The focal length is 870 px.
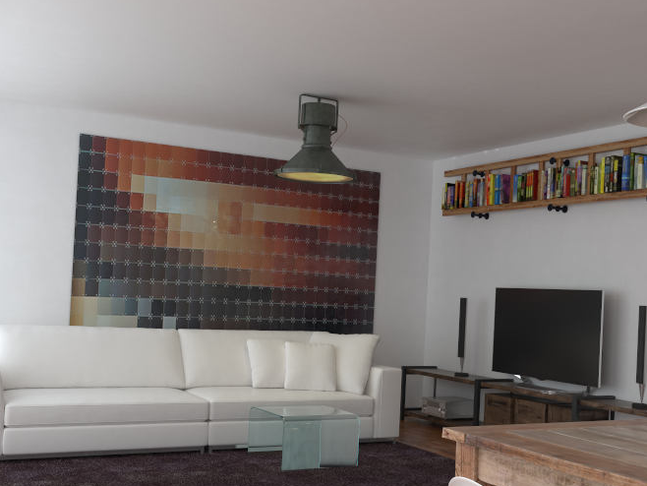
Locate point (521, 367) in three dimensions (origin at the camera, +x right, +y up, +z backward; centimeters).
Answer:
(159, -100, -688)

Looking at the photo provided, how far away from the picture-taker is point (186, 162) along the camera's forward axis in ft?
24.4

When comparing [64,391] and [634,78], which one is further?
[64,391]

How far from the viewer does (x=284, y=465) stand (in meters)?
5.49

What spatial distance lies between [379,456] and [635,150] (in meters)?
2.88

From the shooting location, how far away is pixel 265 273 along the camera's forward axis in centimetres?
773

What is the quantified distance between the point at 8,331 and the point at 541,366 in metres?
3.91

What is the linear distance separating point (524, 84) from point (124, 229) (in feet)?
11.4

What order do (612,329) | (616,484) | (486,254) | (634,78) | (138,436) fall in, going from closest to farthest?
1. (616,484)
2. (634,78)
3. (138,436)
4. (612,329)
5. (486,254)

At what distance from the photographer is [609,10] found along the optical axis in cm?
397

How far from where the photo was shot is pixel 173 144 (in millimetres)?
7398

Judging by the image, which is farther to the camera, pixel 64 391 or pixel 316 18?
pixel 64 391

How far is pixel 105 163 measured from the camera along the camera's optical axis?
7126mm

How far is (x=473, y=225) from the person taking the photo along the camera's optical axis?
7.92 metres

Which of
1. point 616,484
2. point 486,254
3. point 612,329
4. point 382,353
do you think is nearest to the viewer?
point 616,484

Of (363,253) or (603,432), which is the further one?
(363,253)

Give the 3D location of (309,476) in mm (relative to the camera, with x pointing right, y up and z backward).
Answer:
(-88, -1440, -5335)

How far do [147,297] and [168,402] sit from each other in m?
1.59

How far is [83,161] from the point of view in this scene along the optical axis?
23.1 feet

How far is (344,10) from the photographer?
13.8ft

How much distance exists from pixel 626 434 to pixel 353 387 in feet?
12.6

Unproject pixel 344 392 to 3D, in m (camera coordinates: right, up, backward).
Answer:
(0.16, -1.14, -6.62)

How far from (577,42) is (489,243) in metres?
3.38
